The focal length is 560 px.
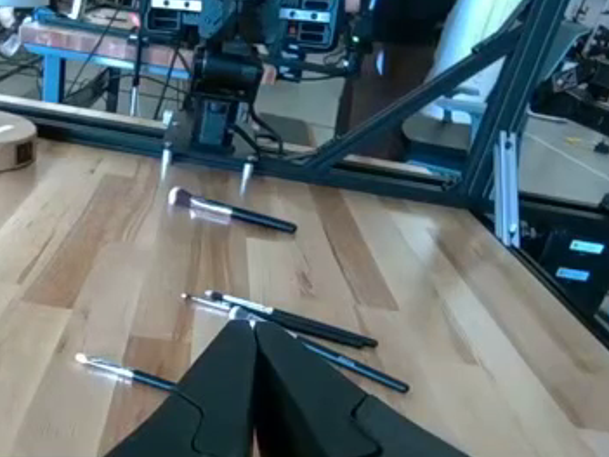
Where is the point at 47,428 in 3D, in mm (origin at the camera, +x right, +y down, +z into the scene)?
(-137, 107, 279)

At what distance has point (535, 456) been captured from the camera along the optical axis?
0.37 meters

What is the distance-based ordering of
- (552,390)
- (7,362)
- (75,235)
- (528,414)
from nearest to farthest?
(7,362) → (528,414) → (552,390) → (75,235)

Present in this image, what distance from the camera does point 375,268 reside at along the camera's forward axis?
0.57 meters

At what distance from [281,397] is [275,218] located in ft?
1.81

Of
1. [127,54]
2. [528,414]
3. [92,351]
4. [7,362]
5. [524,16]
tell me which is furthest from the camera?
[127,54]

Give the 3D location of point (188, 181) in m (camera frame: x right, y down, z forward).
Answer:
(-0.142, -0.057, 0.671)

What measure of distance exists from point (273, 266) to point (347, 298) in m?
0.07

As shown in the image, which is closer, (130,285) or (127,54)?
(130,285)

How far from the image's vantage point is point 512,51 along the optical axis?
2.516ft

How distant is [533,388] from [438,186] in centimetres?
42.3

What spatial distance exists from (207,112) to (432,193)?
0.33 meters

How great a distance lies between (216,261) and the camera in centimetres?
50.1

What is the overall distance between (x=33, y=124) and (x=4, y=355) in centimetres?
38.9

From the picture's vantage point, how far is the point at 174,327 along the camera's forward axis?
1.296 feet

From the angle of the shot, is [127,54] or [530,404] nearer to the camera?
[530,404]

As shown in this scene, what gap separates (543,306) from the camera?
0.58 metres

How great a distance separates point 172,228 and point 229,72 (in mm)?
241

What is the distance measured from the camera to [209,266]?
19.32 inches

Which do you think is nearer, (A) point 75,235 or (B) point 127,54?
(A) point 75,235

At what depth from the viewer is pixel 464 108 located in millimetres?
858

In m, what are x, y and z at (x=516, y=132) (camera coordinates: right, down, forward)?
(0.273, -0.124, 0.801)

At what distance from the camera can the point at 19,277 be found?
0.40m
